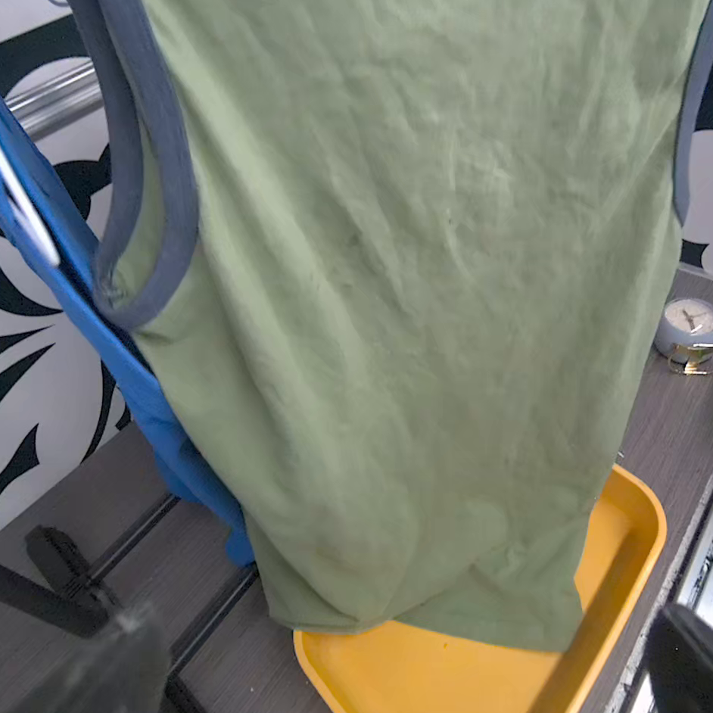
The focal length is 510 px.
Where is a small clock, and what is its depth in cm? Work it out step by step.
Position in the image: (692, 322)
Edge pixels: (680, 367), (704, 301)
Span in pixels = sqrt((704 - 680)**2 + (367 - 301)**2) = 70 px
Actual span ~ 9.4 cm
Depth = focal length * actual span / span in pixels = 510 * 9.4 / 70 = 68.5 cm
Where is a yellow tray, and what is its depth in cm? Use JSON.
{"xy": [455, 711], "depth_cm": 48.8}
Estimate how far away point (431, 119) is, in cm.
24.4
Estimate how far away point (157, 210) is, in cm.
24.2
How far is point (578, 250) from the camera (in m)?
0.312
